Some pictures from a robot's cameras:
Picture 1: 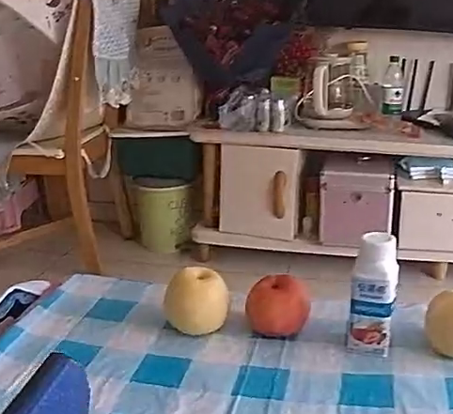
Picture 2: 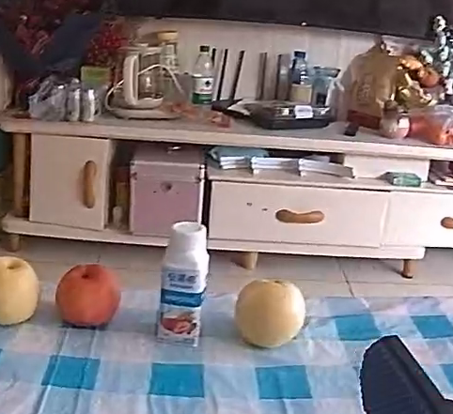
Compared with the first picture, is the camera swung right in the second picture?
yes
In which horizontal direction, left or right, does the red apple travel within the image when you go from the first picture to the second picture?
left
